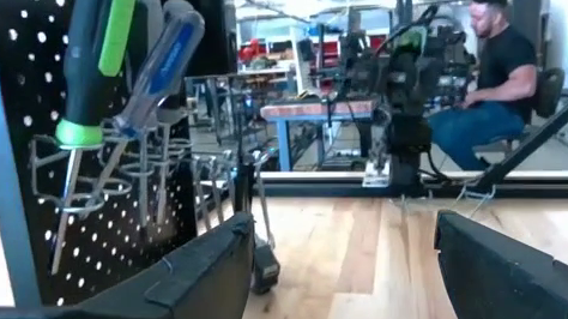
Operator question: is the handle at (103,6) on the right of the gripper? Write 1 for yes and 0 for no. 0
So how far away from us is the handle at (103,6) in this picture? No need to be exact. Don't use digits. Eight inches
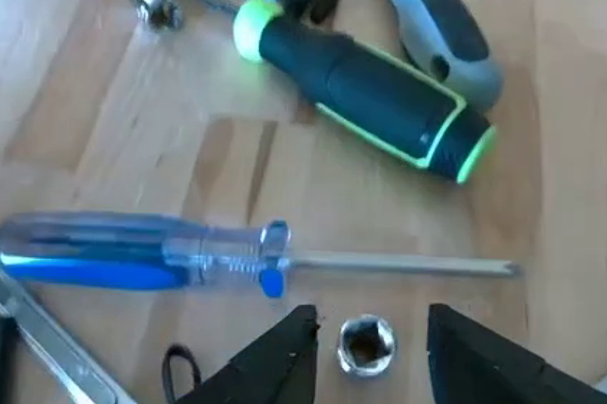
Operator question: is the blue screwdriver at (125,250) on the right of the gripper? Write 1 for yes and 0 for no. 0
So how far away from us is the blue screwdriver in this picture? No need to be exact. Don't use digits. Six inches
